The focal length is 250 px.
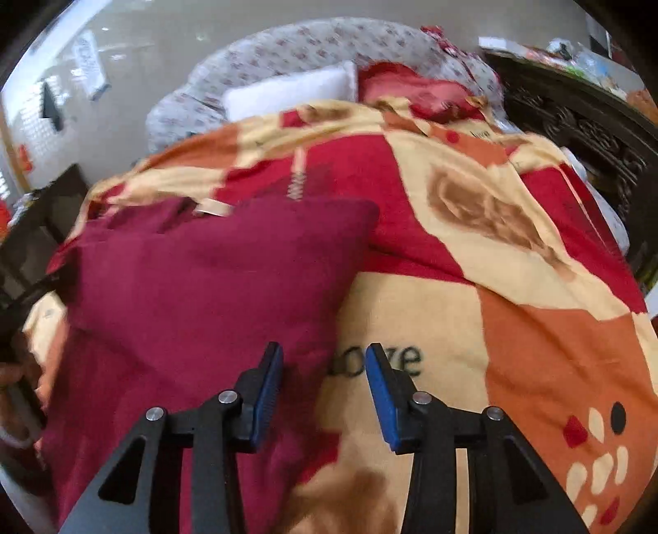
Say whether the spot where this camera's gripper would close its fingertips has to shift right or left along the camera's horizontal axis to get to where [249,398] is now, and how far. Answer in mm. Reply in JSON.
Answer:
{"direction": "left", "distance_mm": 27}

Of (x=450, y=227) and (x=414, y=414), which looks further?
(x=450, y=227)

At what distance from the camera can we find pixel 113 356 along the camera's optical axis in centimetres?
17.7

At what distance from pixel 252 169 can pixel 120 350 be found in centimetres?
31.1

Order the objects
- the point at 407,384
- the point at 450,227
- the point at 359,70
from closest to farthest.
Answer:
the point at 407,384 → the point at 450,227 → the point at 359,70

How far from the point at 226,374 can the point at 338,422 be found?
7.0cm

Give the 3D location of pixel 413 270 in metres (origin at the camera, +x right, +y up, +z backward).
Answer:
(0.060, 0.008, -0.161)

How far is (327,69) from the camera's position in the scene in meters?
0.545

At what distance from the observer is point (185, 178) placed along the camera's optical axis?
34.7cm

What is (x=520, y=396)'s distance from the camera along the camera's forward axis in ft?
0.392

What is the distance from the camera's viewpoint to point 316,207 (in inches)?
6.45

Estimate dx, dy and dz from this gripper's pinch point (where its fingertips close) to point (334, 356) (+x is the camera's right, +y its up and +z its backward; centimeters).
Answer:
(0.5, -0.7, -1.4)

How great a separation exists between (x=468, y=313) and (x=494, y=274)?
0.044 metres

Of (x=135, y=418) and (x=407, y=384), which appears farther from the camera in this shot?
(x=135, y=418)

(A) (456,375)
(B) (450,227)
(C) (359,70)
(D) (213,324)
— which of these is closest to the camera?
(A) (456,375)

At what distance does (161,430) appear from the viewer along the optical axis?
0.180 feet

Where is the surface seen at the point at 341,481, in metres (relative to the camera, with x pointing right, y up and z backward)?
(0.010, -0.111, -0.108)

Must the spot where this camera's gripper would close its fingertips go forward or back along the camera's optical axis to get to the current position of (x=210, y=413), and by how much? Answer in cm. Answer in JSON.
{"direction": "back", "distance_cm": 6.3}

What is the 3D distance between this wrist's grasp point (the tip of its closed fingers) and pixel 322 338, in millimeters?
8

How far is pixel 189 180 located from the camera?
34.6 cm

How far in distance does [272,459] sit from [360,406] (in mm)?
58

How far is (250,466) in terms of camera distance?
10.9 centimetres

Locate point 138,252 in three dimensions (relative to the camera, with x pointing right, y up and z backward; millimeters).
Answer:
(-196, 31, -212)

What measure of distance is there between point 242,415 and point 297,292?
8.1cm

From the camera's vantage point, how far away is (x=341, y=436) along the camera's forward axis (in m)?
0.122

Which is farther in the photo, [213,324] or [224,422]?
[213,324]

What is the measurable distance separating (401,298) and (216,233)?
0.455 ft
